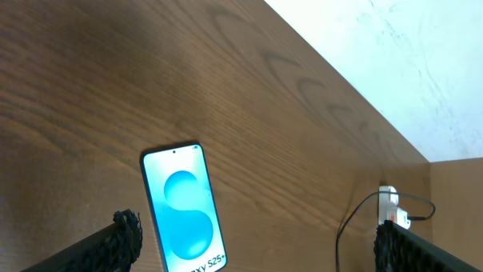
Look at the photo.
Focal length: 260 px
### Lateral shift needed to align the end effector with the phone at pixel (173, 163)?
Left by 10 cm.

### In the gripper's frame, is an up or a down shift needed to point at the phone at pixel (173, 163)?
Down.

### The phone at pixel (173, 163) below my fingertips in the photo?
No.

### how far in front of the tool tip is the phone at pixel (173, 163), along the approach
18 cm.

